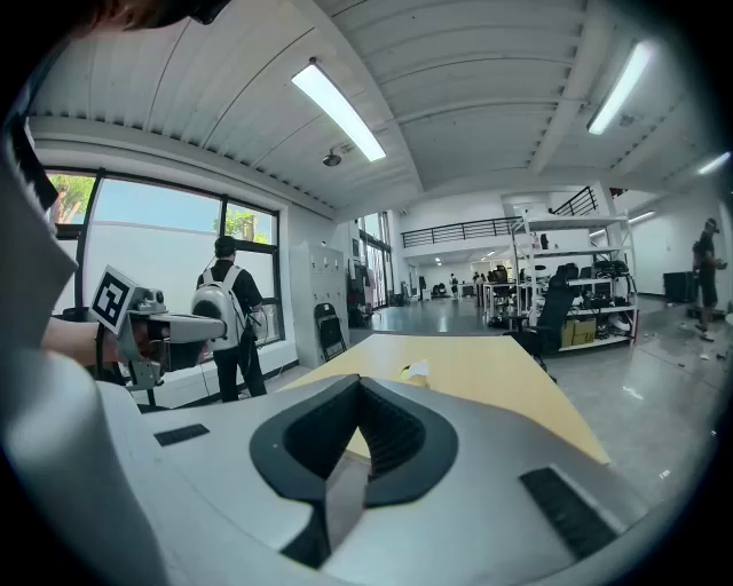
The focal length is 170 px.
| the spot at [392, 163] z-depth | 2.02 meters |
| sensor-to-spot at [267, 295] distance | 2.43 meters |
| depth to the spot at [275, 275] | 2.51 meters |
